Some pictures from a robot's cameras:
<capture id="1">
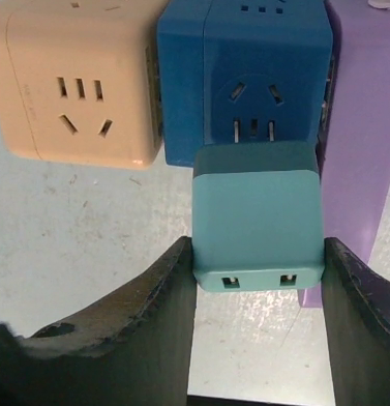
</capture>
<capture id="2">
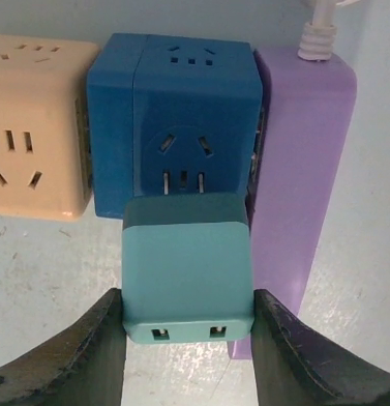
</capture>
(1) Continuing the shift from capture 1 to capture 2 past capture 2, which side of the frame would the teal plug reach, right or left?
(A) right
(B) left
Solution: (B)
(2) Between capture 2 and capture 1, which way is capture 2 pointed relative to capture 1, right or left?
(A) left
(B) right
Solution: (B)
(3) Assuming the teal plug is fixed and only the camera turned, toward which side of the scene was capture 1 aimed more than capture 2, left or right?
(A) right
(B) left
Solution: (B)
